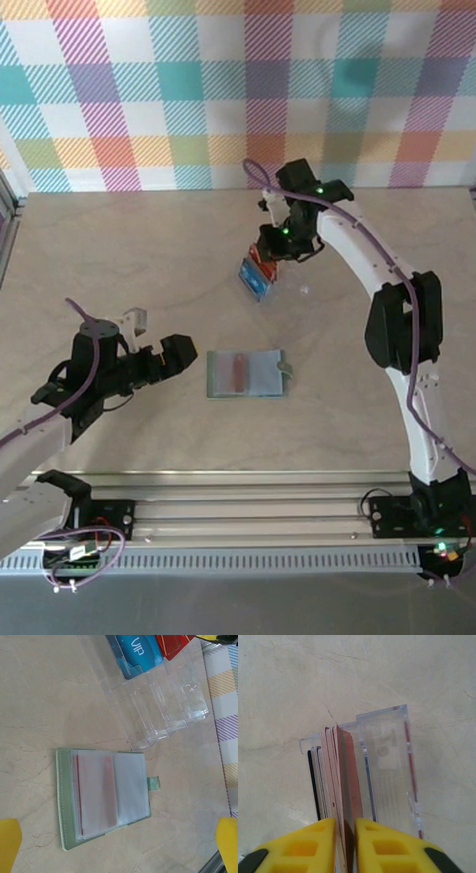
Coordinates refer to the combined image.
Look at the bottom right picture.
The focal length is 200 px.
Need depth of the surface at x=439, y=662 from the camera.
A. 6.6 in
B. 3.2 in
A. 6.6 in
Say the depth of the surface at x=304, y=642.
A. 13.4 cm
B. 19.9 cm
B. 19.9 cm
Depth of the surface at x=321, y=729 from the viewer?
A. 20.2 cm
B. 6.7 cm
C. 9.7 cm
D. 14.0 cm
A. 20.2 cm
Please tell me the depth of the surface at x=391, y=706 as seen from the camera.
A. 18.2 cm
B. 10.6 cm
A. 18.2 cm
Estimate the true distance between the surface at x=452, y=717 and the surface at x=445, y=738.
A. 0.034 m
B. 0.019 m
B. 0.019 m
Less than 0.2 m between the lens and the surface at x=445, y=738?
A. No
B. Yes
B. Yes
